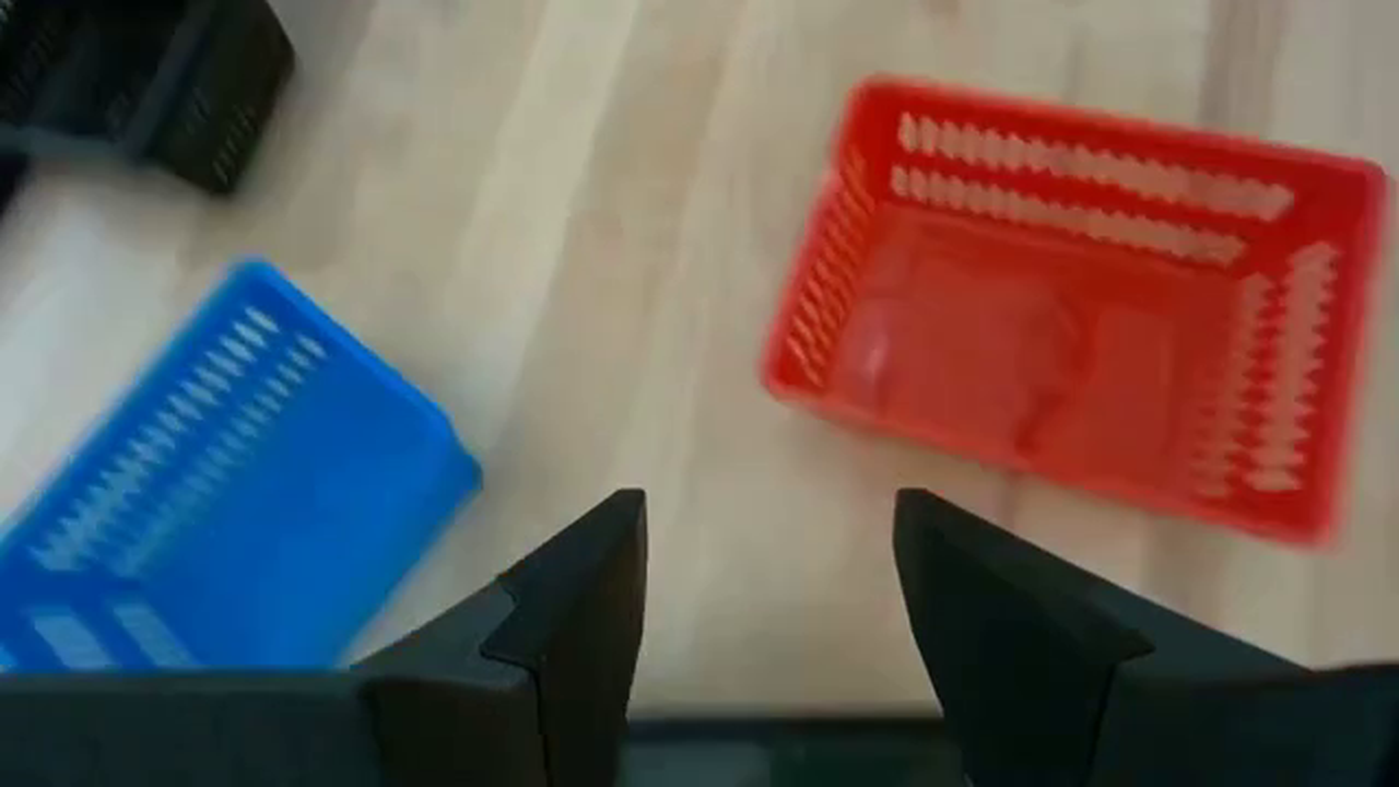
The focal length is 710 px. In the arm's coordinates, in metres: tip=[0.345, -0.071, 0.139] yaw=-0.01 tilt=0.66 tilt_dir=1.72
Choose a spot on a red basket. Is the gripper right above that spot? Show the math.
Red basket: pixel (1076, 296)
Going straight down, the gripper lands at: (789, 578)
Gap right in the image ≈ 0.107 m
Gap up in the image ≈ 0.098 m
Image right, in the arm's axes = (cos(yaw), sin(yaw)) = (cos(-0.01), sin(-0.01)) = (1.000, -0.010)
Image up, in the arm's axes = (-sin(yaw), cos(yaw)) = (0.010, 1.000)
Move = gap right × image right + gap up × image up = 0.107 × (1.000, -0.010) + 0.098 × (0.010, 1.000) = (0.108, 0.097) m
Goal = tip + move = (0.345, -0.071) + (0.108, 0.097) = (0.453, 0.026) m
Length of the move = √(0.108² + 0.097²) = 0.145 m
Lined up (within 0.02 m)? 0.145 ≥ 0.02, so no
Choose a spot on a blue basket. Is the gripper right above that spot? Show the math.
Blue basket: pixel (226, 532)
Going straight down, the gripper lands at: (789, 578)
Gap right in the image ≈ -0.231 m
Gap up in the image ≈ 0.021 m
Image right, in the arm's axes = (cos(yaw), sin(yaw)) = (cos(-0.01), sin(-0.01)) = (1.000, -0.010)
Image up, in the arm's axes = (-sin(yaw), cos(yaw)) = (0.010, 1.000)
Move = gap right × image right + gap up × image up = -0.231 × (1.000, -0.010) + 0.021 × (0.010, 1.000) = (-0.231, 0.023) m
Goal = tip + move = (0.345, -0.071) + (-0.231, 0.023) = (0.114, -0.048) m
Length of the move = √((-0.231)² + 0.023²) = 0.232 m
Lined up (within 0.02 m)? 0.232 ≥ 0.02, so no
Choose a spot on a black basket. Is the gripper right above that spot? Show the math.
Black basket: pixel (103, 62)
Going straight down, the gripper lands at: (789, 578)
Gap right in the image ≈ -0.338 m
Gap up in the image ≈ 0.257 m
Image right, in the arm's axes = (cos(yaw), sin(yaw)) = (cos(-0.01), sin(-0.01)) = (1.000, -0.010)
Image up, in the arm's axes = (-sin(yaw), cos(yaw)) = (0.010, 1.000)
Move = gap right × image right + gap up × image up = -0.338 × (1.000, -0.010) + 0.257 × (0.010, 1.000) = (-0.335, 0.260) m
Goal = tip + move = (0.345, -0.071) + (-0.335, 0.260) = (0.010, 0.189) m
Length of the move = √((-0.335)² + 0.260²) = 0.424 m
Lined up (within 0.02 m)? 0.424 ≥ 0.02, so no
